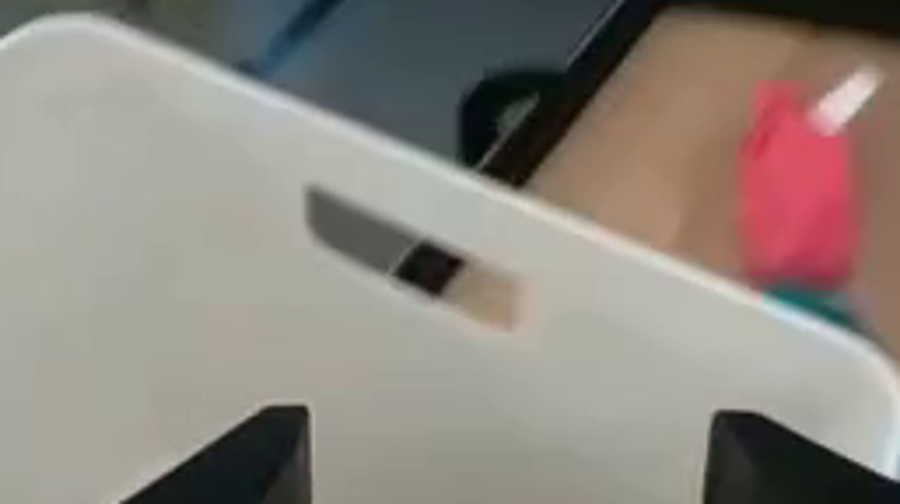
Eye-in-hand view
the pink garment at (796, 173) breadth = 5.9cm
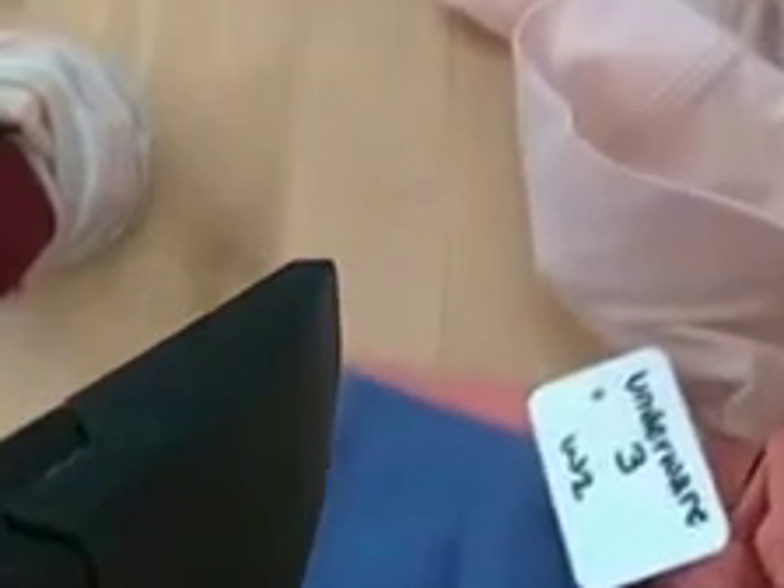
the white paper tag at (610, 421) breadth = 3.5cm
